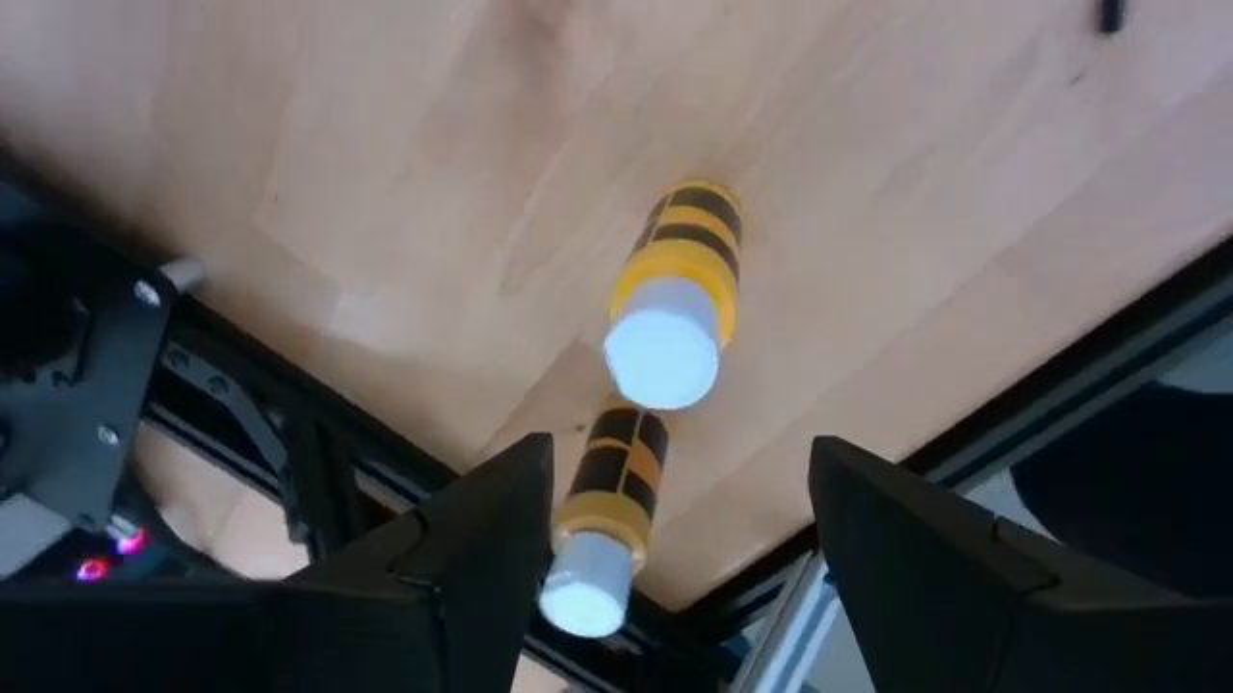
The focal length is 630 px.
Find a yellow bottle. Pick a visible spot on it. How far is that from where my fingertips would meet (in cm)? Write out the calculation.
Where the fingertips would meet: pixel (680, 461), depth ≈ 11.0 cm
Yellow bottle: pixel (675, 297), depth ≈ 14.6 cm
Ahead = object depth - fingertip depth = 14.6 - 11.0 = 3.6 cm
Right of the fingertips ≈ 0.2 cm
Down from the fingertips ≈ -3.2 cm
Straight-line distance = √(ahead² + right² + down²) = √(3.6² + 0.2² + (-3.2)²) = 4.8 cm
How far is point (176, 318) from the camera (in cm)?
27.7
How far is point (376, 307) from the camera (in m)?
0.274
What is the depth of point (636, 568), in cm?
21.3
